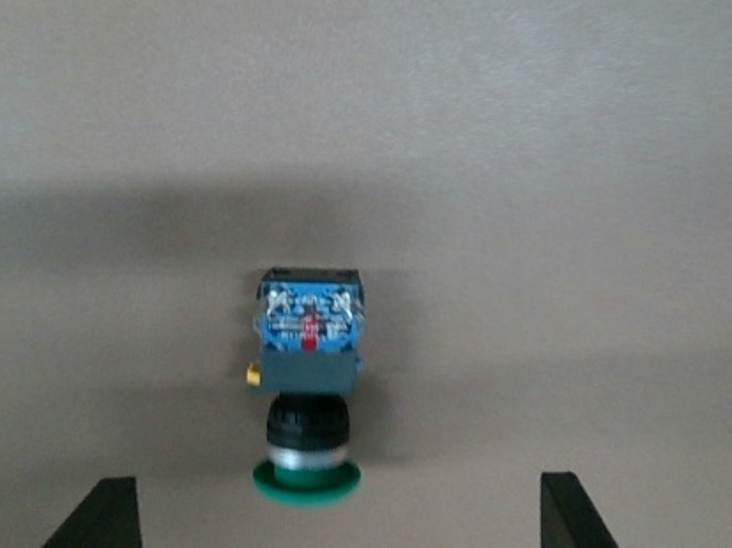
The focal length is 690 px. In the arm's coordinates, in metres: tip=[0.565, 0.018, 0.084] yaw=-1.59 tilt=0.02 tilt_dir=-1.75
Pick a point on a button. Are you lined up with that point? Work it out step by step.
Button: at (308, 377)
Where the gripper would land: (346, 400)
Offset right in the image ≈ -0.012 m
Offset up in the image ≈ 0.008 m
Image right, in the arm's axes = (cos(yaw), sin(yaw)) = (cos(-1.59), sin(-1.59)) = (-0.019, -1.000)
Image up, in the arm's axes = (-sin(yaw), cos(yaw)) = (1.000, -0.019)
Move = offset right × image right + offset up × image up = -0.012 × (-0.019, -1.000) + 0.008 × (1.000, -0.019) = (0.008, 0.012) m
New position = tip + move = (0.565, 0.018) + (0.008, 0.012) = (0.573, 0.030) m
Distance to move = √(0.008² + 0.012²) = 0.014 m
Lined up (within 0.02 m)? 0.014 < 0.02, so yes
